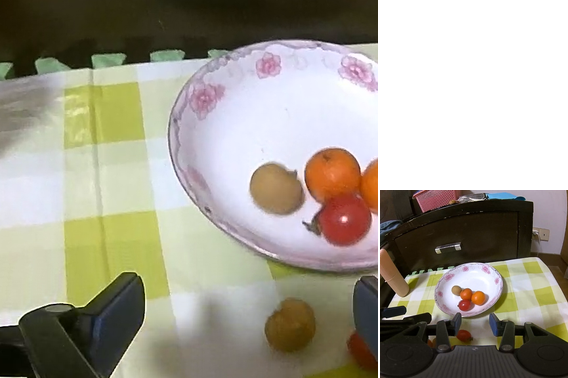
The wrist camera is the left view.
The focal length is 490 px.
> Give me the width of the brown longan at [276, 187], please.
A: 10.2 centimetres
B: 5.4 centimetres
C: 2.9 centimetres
C
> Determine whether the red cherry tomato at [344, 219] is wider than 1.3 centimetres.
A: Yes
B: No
A
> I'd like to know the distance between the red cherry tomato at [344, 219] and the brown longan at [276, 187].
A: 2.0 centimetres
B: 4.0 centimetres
B
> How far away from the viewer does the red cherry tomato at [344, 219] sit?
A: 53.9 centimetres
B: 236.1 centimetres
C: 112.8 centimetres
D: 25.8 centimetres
D
